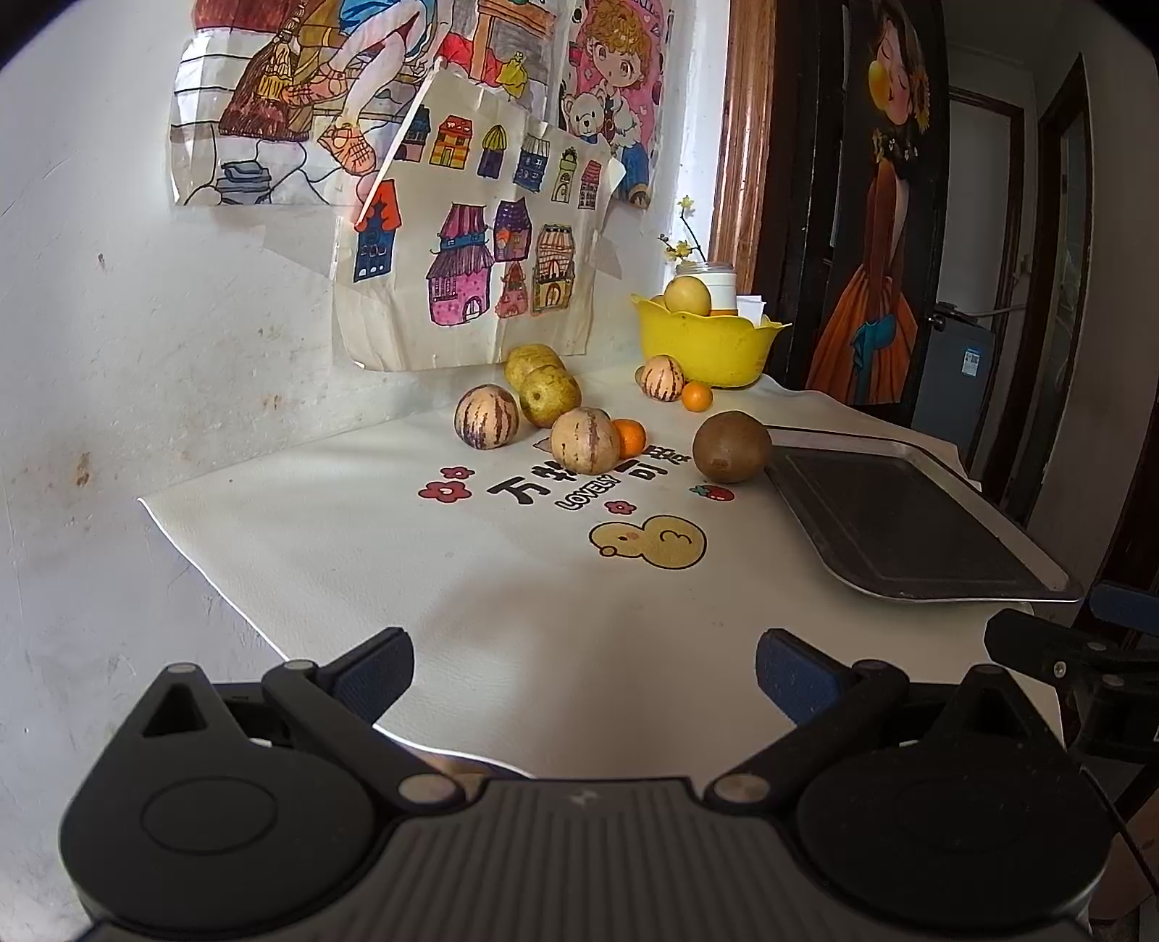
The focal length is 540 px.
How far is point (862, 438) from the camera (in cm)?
48.6
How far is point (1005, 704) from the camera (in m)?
0.065
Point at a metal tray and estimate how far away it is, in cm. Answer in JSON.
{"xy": [895, 524], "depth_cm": 34.0}
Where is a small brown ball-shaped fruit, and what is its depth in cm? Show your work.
Location: (730, 446)
Edges: (692, 447), (771, 447)
Apparent size = 771 - 692 = 79 px
Physical size ≈ 5.8 cm
Distance = focal length · physical size / apparent size = 540 · 5.8 / 79 = 39.6 cm
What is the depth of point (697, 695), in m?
0.185
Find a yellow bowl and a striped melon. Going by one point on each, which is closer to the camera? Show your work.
Yellow bowl: at (718, 351), depth ≈ 62.2 cm
Striped melon: at (484, 417), depth ≈ 36.9 cm
Compare the depths: 36.9 < 62.2
Closer: striped melon
